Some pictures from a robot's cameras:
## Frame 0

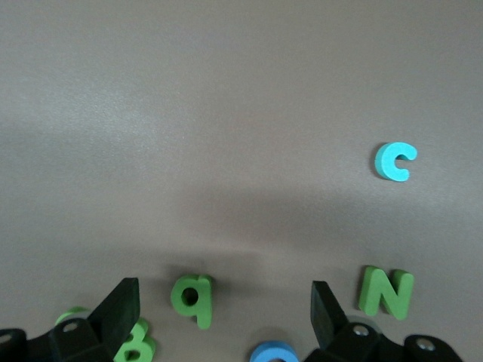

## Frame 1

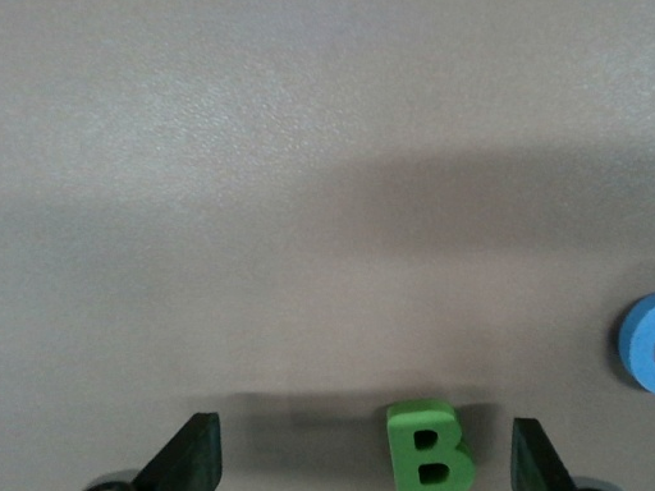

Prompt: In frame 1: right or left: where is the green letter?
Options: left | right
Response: right

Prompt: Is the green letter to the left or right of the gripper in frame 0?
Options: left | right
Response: right

